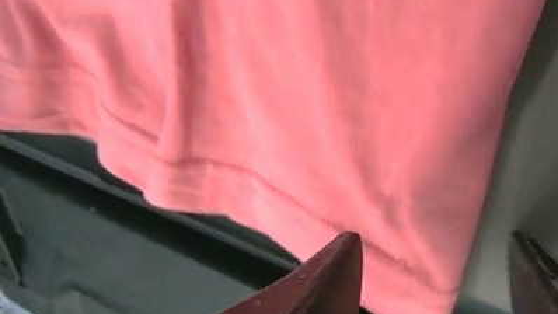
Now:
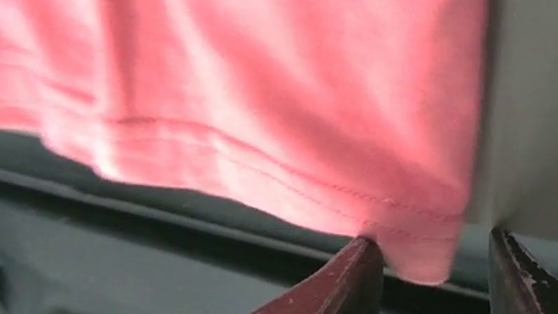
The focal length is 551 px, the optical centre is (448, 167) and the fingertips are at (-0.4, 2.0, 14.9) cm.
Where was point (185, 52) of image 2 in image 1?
[241, 113]
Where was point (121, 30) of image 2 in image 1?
[189, 92]
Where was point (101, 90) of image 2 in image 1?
[163, 138]
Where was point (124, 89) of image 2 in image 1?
[183, 137]
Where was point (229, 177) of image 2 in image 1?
[261, 212]
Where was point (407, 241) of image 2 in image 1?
[410, 300]
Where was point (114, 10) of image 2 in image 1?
[186, 77]
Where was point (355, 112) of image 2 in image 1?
[377, 188]
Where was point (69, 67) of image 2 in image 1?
[132, 104]
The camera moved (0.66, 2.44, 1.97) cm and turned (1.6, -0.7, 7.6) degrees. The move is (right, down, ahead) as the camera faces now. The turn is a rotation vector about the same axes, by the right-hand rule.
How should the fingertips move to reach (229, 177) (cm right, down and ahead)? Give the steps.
In image 1: (261, 212)
Lens distortion: small
Corrected for the turn = (261, 212) rotated by (-1.6, 0.7, -7.6) degrees = (276, 251)
Disparity in y = 251 - 177 = 74 px
Pixels from centre = 251 - 167 = 84 px
Depth = (focal length * move down - pixels from centre * move ahead) / disparity = (551 * 2.44 - 84 * 1.97) / 74 = (1344.44 - 165.48) / 74 = 1178.96 / 74 = 15.9 cm
Right of the camera = (x - centre x) * depth / focal length = (229 - 448) * 15.9 / 551 = -6.3 cm
Down from the camera = (y - centre y) * depth / focal length = (177 - 167) * 15.9 / 551 = 0.3 cm
From the fingertips = (right, down, depth) - fingertips = (-6.3, 0.3, 15.9) - (-0.4, 2.0, 14.9) = (-5.9, -1.7, 1.0) cm
Between the fingers? no
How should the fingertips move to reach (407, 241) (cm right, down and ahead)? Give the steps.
In image 1: (410, 300)
Lens distortion: small
Corrected for the turn = (410, 300) rotated by (-1.6, 0.7, -7.6) degrees = (436, 320)
Disparity in y = 320 - 241 = 79 px
Pixels from centre = 320 - 167 = 153 px
Depth = (focal length * move down - pixels from centre * move ahead) / disparity = (551 * 2.44 - 153 * 1.97) / 79 = (1344.44 - 301.41) / 79 = 1043.03 / 79 = 13.2 cm
Right of the camera = (x - centre x) * depth / focal length = (407 - 448) * 13.2 / 551 = -1.0 cm
Down from the camera = (y - centre y) * depth / focal length = (241 - 167) * 13.2 / 551 = 1.8 cm
From the fingertips = (right, down, depth) - fingertips = (-1.0, 1.8, 13.2) - (-0.4, 2.0, 14.9) = (-0.6, -0.2, -1.7) cm
Between the fingers? maybe
